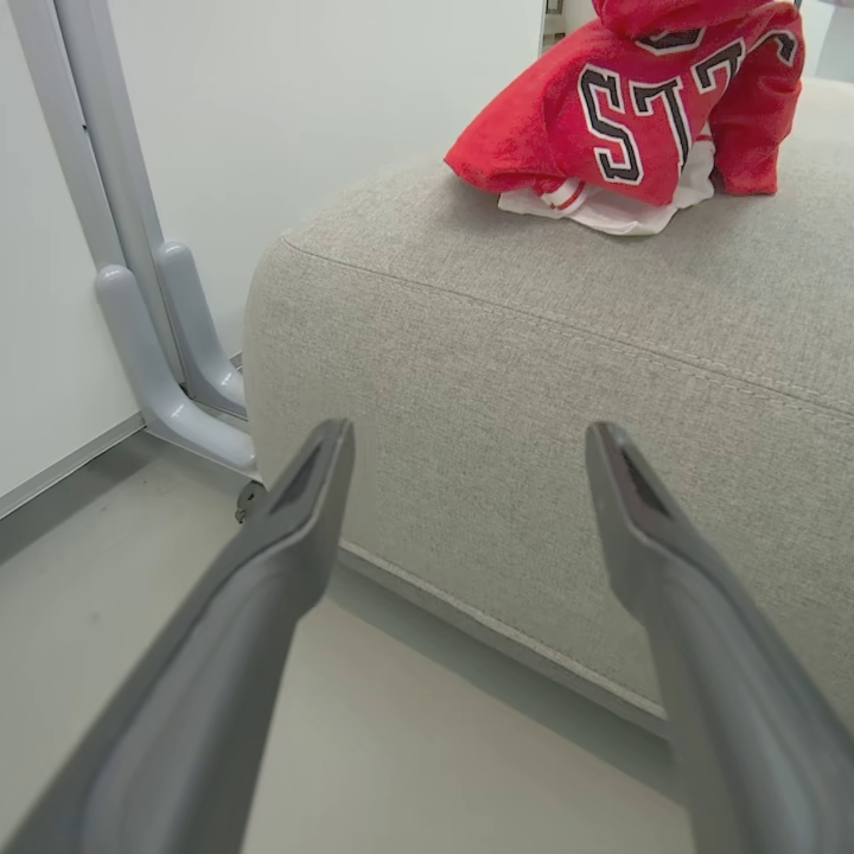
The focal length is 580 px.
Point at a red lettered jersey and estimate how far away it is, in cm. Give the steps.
Position in the image: (630, 108)
Edge pixels: (476, 118), (794, 118)
Span in the image = 794 - 476 = 318 px
Real span ≈ 17.9 cm
Depth = focal length * real span / span in the image = 580 * 17.9 / 318 = 32.6 cm
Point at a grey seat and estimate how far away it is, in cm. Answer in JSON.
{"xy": [759, 357], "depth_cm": 26.4}
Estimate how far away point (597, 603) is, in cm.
32.7
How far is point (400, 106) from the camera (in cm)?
86.1
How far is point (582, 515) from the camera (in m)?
0.30
